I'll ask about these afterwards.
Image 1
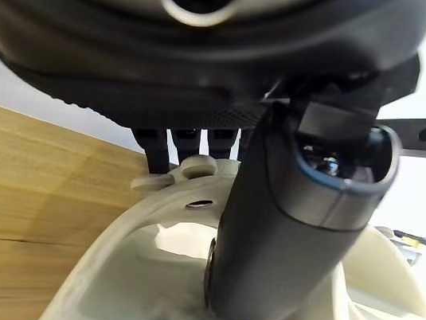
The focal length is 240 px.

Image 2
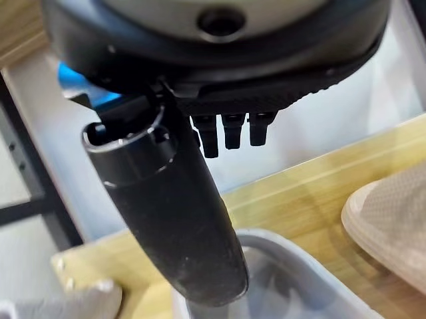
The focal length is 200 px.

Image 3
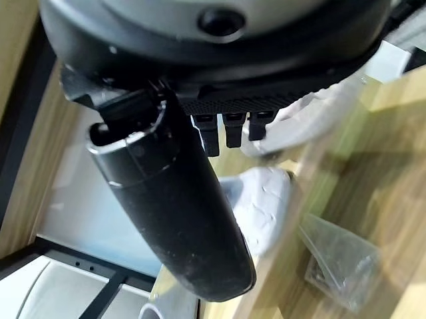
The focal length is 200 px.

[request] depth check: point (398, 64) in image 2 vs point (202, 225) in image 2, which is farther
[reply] Point (398, 64) in image 2 is the farther one.
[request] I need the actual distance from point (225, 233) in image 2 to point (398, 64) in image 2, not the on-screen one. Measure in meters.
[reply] Roughly 0.302 m.
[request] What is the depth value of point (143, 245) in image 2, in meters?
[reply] Depth: 0.075 m.
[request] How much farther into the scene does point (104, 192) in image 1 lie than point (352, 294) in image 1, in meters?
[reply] The gap is 0.045 m.
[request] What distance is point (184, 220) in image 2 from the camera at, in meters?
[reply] It's about 0.070 m away.
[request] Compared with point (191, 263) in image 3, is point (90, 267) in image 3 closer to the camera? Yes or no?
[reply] no
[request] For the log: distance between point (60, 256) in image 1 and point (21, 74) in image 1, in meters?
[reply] roughly 0.148 m
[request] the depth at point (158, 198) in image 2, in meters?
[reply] The depth is 0.064 m.
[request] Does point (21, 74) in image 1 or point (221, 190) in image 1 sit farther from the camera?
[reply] Point (221, 190) in image 1 lies farther out.
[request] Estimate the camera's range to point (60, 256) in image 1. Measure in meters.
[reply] Around 0.162 m.
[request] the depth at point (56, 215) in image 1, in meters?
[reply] Estimated at 0.168 m.
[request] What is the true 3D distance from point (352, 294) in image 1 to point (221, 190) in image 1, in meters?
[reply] That's roughly 0.116 m.
